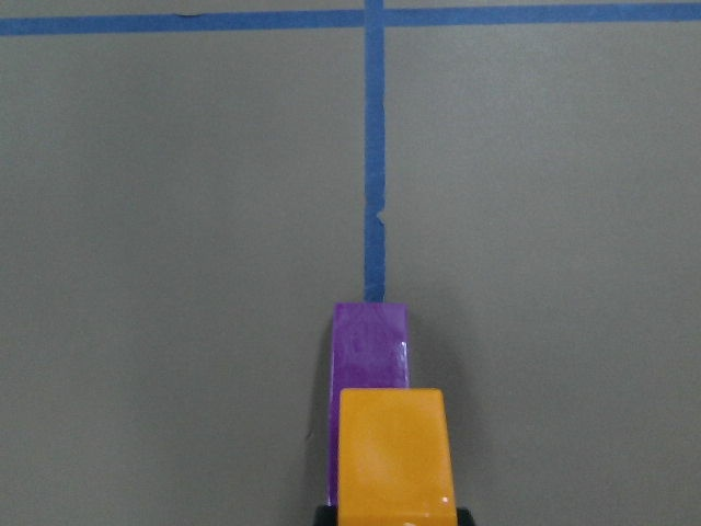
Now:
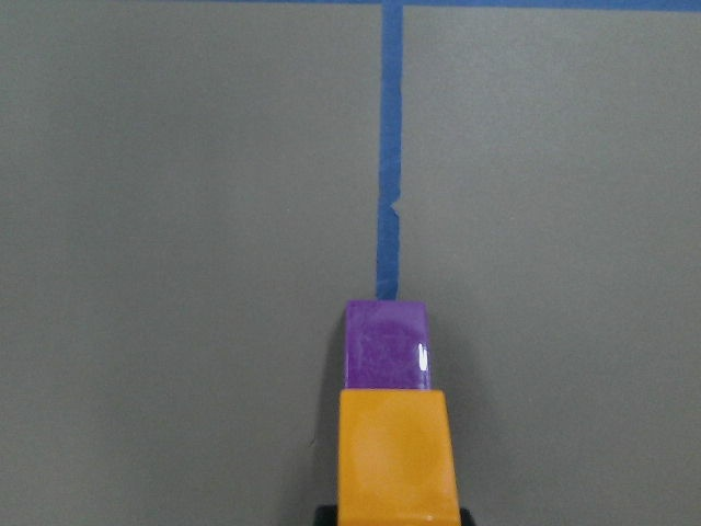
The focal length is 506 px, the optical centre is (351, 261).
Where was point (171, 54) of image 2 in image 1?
[170, 81]
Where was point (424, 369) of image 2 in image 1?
[406, 367]
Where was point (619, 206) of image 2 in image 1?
[594, 208]
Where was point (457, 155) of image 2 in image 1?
[438, 165]
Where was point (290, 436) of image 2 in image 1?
[286, 434]
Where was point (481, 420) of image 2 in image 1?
[466, 415]
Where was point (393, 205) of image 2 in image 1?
[379, 214]
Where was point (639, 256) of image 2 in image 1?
[615, 256]
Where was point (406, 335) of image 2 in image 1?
[389, 335]
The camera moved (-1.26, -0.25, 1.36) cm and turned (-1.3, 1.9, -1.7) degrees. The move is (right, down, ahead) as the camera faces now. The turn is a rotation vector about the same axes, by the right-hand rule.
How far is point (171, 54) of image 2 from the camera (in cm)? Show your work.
Match in image 1: (170, 81)
Lens distortion: small
Without the rotation = (170, 81) rotated by (1.3, -1.9, 1.7) degrees = (155, 60)
Disparity in x = 155 - 171 = -16 px
Pixels from centre = 155 - 351 = -196 px
Depth = (focal length * move right - pixels from centre * move ahead) / disparity = (506 * (-1.26) - (-196) * 1.36) / (-16) = (-637.56 - (-266.56)) / (-16) = -371 / (-16) = 23.2 cm
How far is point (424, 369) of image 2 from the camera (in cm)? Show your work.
Match in image 1: (406, 367)
Lens distortion: small
Without the rotation = (406, 367) rotated by (1.3, -1.9, 1.7) degrees = (386, 356)
Disparity in x = 386 - 424 = -38 px
Pixels from centre = 386 - 351 = 35 px
Depth = (focal length * move right - pixels from centre * move ahead) / disparity = (506 * (-1.26) - 35 * 1.36) / (-38) = (-637.56 - 47.6) / (-38) = -685.16 / (-38) = 18.0 cm
